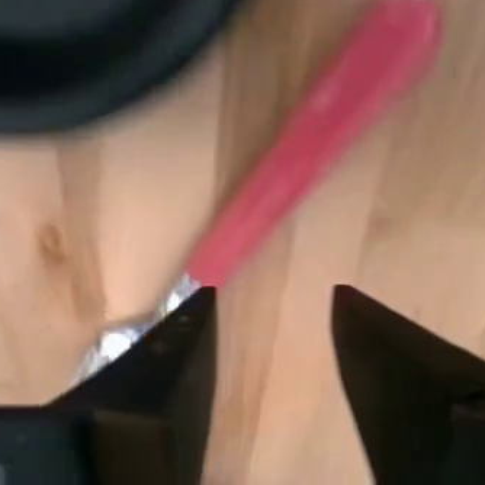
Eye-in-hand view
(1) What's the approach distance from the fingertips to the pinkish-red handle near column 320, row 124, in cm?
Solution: 2.4 cm more.
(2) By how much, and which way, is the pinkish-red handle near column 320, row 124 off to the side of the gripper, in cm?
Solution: Best guess: 1.3 cm to the right.
